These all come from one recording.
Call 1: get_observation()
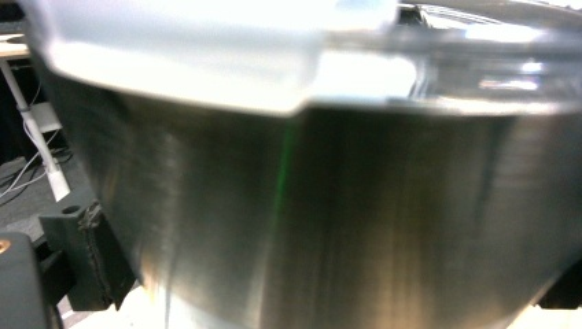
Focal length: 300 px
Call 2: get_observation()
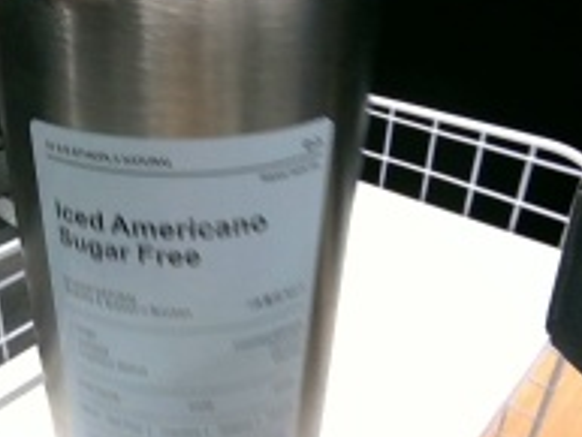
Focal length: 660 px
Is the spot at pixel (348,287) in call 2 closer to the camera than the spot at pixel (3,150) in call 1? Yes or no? Yes
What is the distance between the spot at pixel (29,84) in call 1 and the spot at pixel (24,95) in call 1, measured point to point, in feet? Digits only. 0.2
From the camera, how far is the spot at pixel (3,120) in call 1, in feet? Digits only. 5.0
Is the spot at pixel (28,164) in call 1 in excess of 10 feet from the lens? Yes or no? No
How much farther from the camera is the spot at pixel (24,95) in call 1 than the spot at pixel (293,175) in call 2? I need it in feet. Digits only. 4.3
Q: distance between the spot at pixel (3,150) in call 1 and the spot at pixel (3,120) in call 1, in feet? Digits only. 0.6
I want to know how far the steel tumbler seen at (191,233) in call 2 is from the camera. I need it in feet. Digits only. 0.4
